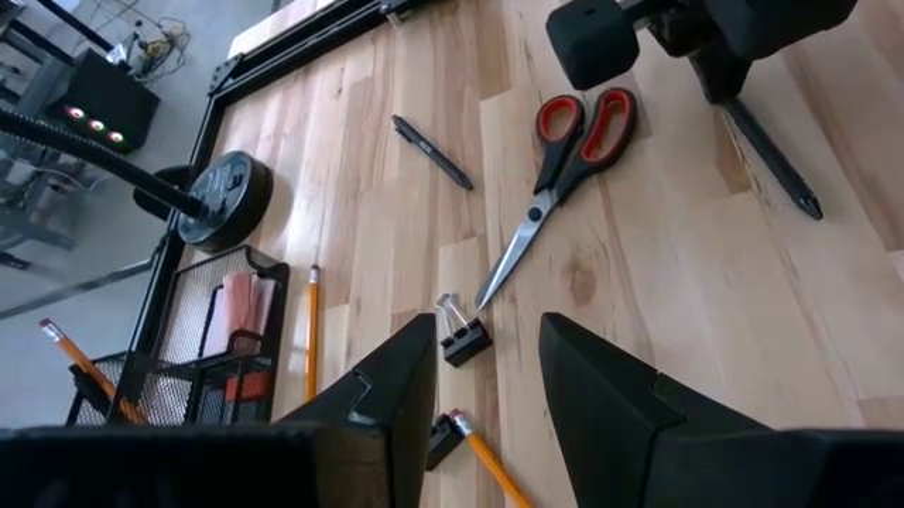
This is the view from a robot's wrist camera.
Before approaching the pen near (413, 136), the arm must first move 52 mm to the left and 15 mm up.
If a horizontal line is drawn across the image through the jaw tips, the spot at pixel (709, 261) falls above it.
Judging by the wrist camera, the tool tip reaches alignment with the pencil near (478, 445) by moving down.
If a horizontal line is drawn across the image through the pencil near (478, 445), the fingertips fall above it.
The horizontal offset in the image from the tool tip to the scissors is 69 mm to the right.
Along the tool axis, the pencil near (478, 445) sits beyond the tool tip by 133 mm.
